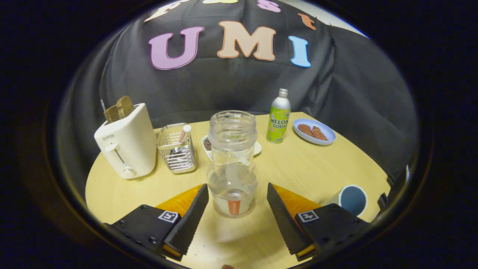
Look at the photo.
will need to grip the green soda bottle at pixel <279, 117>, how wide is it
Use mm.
About 58 millimeters, judging by the image.
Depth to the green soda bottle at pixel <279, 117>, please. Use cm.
The depth is 33.8 centimeters.
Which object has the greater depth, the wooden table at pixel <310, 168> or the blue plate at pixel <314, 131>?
The blue plate is further away.
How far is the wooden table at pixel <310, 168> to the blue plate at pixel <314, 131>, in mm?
Around 223 millimeters, point to point.
